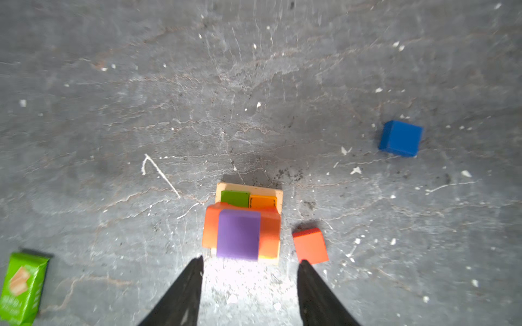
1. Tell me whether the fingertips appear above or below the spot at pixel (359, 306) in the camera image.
Above
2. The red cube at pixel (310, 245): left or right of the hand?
right
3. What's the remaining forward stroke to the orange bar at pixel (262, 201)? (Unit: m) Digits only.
0.088
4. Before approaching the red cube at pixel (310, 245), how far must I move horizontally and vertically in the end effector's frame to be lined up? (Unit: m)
right: 0.066; down: 0.071
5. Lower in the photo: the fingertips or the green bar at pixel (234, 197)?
The fingertips
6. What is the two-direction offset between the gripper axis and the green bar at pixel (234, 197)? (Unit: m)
left: 0.013; down: 0.027
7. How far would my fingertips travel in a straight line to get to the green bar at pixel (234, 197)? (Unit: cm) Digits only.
9.7
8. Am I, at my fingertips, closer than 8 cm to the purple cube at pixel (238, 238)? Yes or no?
Yes
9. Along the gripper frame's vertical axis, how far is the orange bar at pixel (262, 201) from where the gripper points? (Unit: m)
down: 0.029
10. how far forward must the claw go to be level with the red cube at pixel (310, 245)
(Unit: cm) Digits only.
7.4
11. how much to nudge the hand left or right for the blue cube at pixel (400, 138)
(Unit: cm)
right: 15.9
